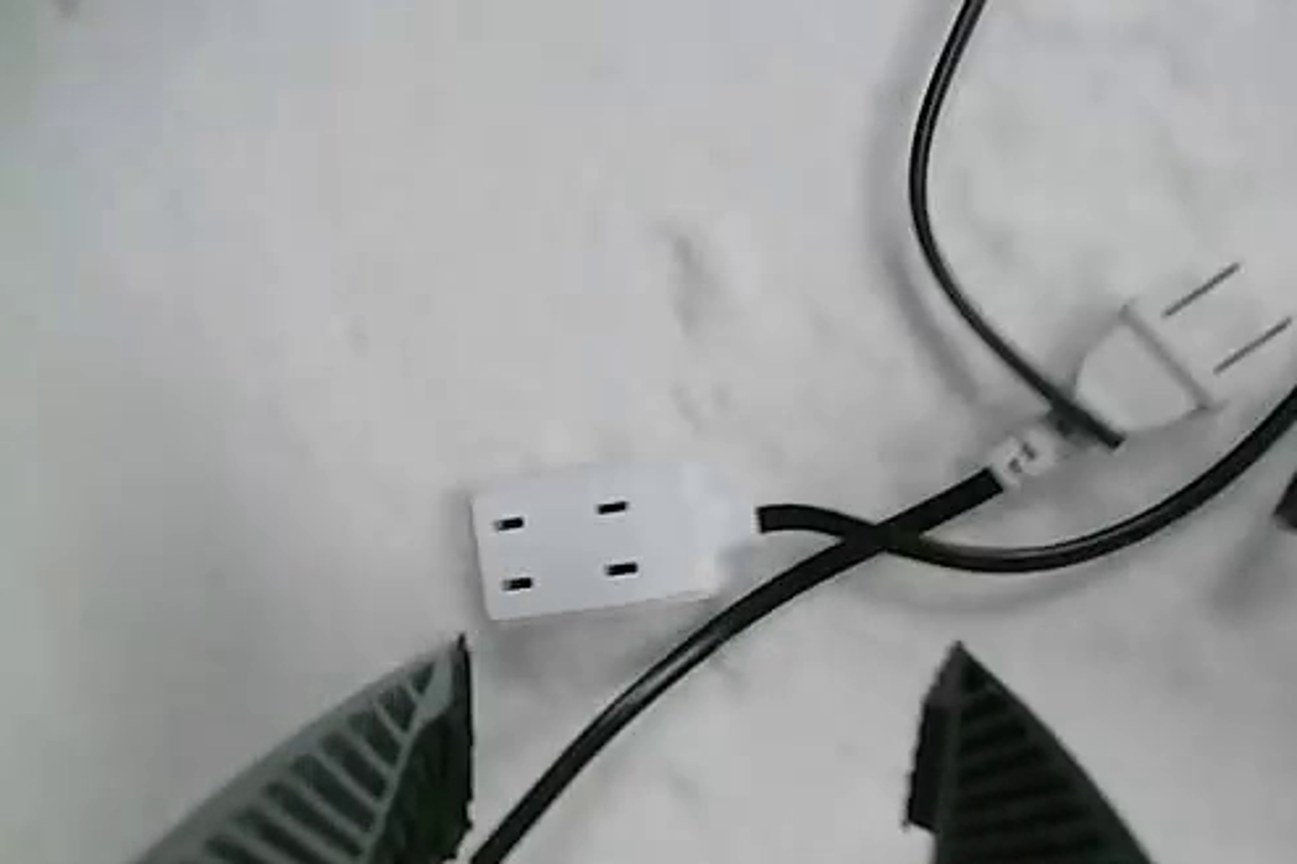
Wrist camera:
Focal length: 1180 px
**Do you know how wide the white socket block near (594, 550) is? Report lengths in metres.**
About 0.03 m.

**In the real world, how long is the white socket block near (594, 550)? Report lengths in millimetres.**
I'd guess 56 mm.

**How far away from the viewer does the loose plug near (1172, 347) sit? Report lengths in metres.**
The camera is 0.21 m from the loose plug near (1172, 347).

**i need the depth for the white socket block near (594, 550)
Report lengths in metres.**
The white socket block near (594, 550) sits about 0.23 m away.

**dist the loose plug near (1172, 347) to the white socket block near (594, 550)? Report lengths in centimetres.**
Just about 11 cm.

